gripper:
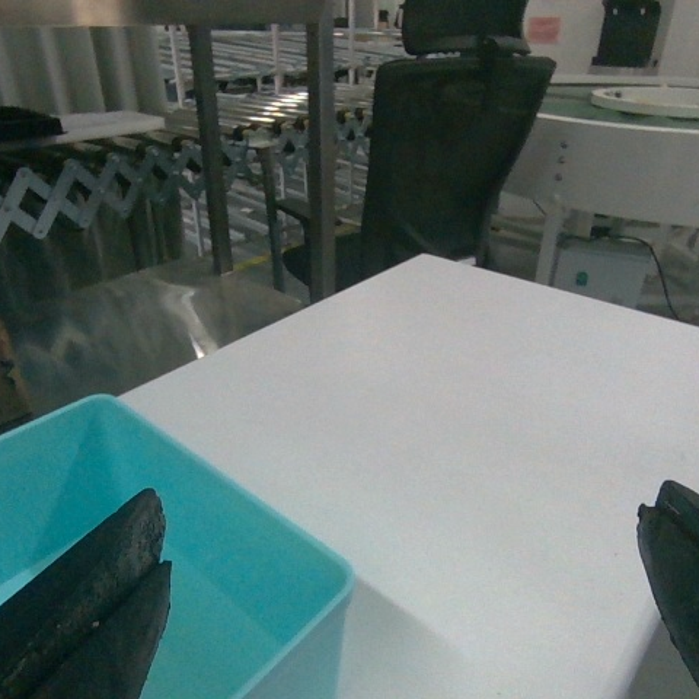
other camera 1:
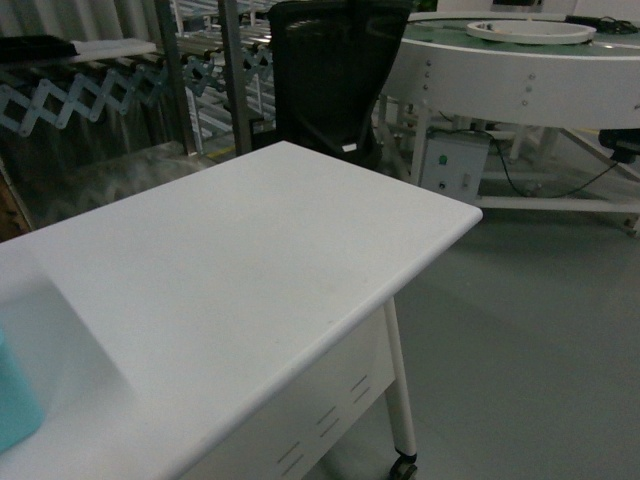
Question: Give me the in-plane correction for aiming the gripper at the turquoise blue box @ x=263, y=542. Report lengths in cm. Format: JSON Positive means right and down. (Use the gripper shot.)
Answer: {"right_cm": -5.9, "down_cm": 17.1}

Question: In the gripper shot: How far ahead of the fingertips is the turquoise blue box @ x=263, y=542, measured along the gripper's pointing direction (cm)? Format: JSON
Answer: {"estimate_cm": 14.7}

